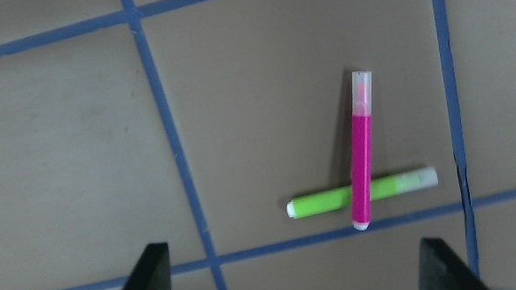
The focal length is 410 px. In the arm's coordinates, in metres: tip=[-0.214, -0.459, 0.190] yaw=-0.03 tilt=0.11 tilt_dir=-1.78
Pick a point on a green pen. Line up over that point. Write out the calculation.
Green pen: at (422, 178)
Spot straight below the gripper: (280, 116)
Offset right in the picture ~ 0.122 m
Offset up in the picture ~ -0.055 m
Picture right, in the arm's axes = (cos(yaw), sin(yaw)) = (cos(-0.03), sin(-0.03)) = (1.000, -0.030)
Picture up, in the arm's axes = (-sin(yaw), cos(yaw)) = (0.030, 1.000)
Move = offset right * picture right + offset up * picture up = 0.122 * (1.000, -0.030) + (-0.055) * (0.030, 1.000) = (0.120, -0.059) m
Target = tip + move = (-0.214, -0.459) + (0.120, -0.059) = (-0.094, -0.518) m
Length of the move = sqrt(0.120**2 + (-0.059)**2) = 0.134 m
Lined up to begin with (within 0.02 m)? 0.134 >= 0.02, so no
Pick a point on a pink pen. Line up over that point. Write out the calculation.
Pink pen: at (361, 154)
Spot straight below the gripper: (280, 116)
Offset right in the picture ~ 0.066 m
Offset up in the picture ~ -0.028 m
Picture right, in the arm's axes = (cos(yaw), sin(yaw)) = (cos(-0.03), sin(-0.03)) = (1.000, -0.030)
Picture up, in the arm's axes = (-sin(yaw), cos(yaw)) = (0.030, 1.000)
Move = offset right * picture right + offset up * picture up = 0.066 * (1.000, -0.030) + (-0.028) * (0.030, 1.000) = (0.065, -0.030) m
Target = tip + move = (-0.214, -0.459) + (0.065, -0.030) = (-0.149, -0.489) m
Length of the move = sqrt(0.065**2 + (-0.030)**2) = 0.072 m
Lined up to begin with (within 0.02 m)? 0.072 >= 0.02, so no
